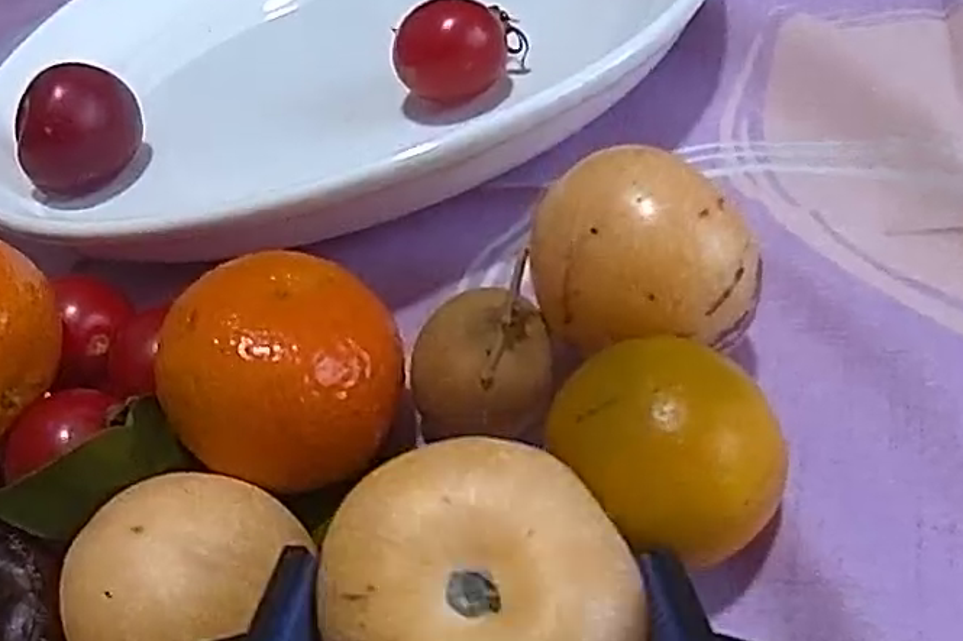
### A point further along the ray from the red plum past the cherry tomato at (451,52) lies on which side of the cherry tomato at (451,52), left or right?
right

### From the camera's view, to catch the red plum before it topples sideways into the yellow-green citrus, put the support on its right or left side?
right

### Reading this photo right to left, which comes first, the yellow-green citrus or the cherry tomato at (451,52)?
the yellow-green citrus

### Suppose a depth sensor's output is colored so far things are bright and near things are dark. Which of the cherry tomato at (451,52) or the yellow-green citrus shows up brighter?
the cherry tomato

